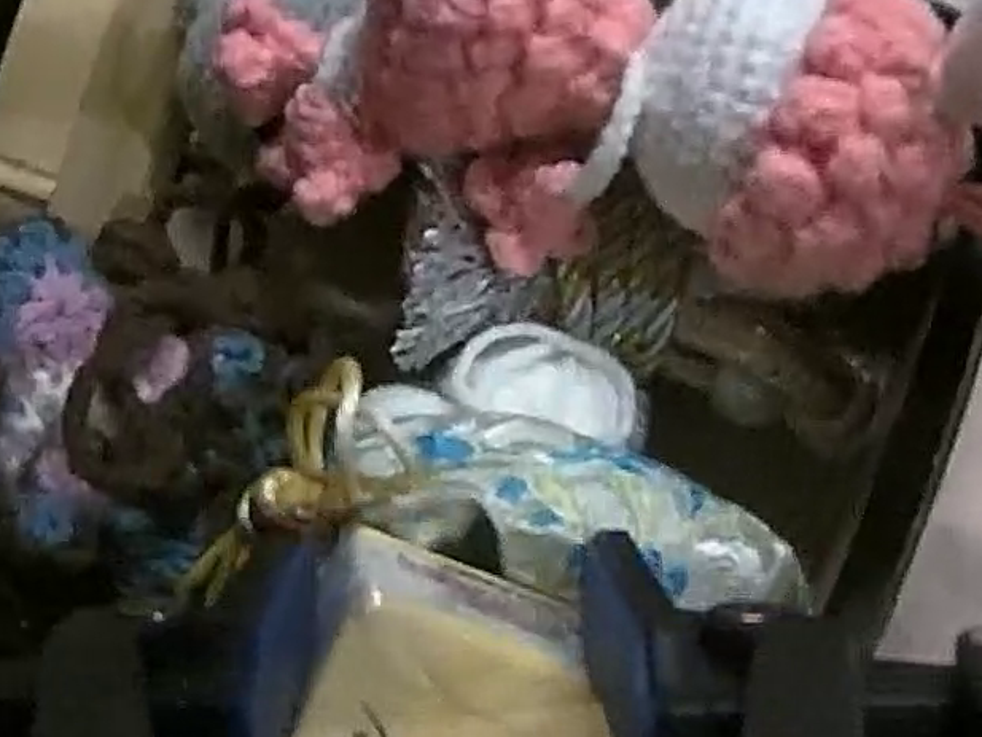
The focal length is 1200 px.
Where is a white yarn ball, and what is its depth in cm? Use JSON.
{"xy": [545, 365], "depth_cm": 20.5}
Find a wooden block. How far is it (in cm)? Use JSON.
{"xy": [99, 31], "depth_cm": 22.2}
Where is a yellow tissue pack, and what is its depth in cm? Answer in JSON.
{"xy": [433, 699], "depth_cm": 14.6}
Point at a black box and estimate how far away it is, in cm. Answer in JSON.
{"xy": [911, 492], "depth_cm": 17.6}
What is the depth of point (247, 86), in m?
0.199
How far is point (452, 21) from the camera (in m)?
0.180
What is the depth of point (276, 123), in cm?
21.3
